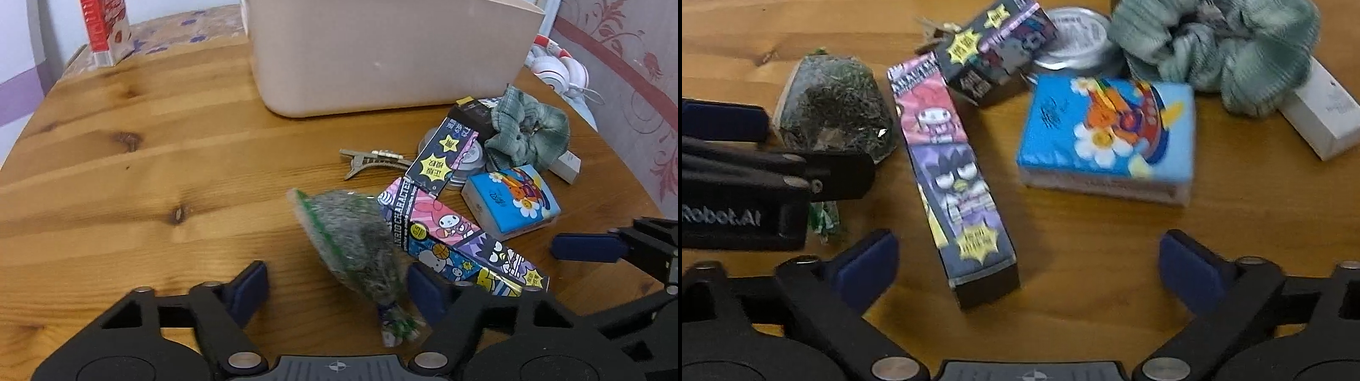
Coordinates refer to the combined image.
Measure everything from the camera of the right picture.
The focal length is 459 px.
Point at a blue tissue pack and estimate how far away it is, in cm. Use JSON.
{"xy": [1109, 131], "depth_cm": 16.7}
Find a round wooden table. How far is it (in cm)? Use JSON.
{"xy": [1100, 264], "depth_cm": 15.6}
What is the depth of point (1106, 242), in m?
0.16
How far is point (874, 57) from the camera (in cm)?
24.4
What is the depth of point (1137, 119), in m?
0.17
